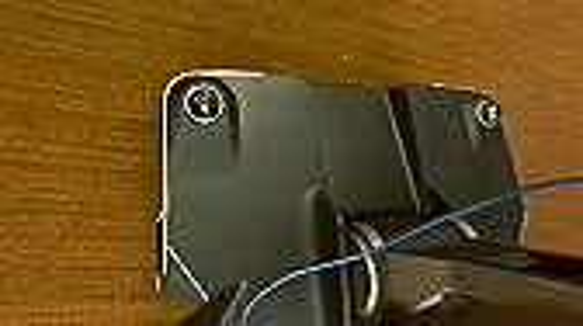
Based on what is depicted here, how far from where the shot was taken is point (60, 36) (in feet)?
2.005

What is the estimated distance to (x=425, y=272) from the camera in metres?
0.340

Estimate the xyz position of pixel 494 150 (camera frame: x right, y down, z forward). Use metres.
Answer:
(0.394, -0.024, 0.610)

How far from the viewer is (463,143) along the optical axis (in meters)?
0.586

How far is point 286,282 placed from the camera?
0.415 metres

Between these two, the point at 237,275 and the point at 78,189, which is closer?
the point at 237,275

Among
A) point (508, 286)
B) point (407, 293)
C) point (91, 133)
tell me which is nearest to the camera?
point (508, 286)

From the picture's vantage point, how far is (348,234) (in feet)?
1.361

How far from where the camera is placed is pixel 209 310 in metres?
0.091

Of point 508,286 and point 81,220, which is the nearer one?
point 508,286

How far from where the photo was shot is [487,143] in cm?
60.6

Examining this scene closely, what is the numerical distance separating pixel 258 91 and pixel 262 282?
277 millimetres

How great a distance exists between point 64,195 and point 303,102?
422mm

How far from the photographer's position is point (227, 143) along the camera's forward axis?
450 mm

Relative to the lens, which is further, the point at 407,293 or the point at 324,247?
the point at 324,247

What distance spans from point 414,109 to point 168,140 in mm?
420

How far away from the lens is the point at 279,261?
0.423m

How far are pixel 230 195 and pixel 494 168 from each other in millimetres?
502

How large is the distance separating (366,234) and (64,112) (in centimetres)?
54.7

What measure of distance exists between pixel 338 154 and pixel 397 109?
0.520ft

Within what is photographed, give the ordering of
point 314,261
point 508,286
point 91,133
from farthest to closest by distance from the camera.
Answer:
point 91,133 → point 314,261 → point 508,286

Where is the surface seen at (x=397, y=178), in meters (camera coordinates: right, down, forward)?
(0.188, 0.027, 0.558)

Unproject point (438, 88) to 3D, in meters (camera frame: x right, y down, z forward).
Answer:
(0.280, -0.142, 0.596)
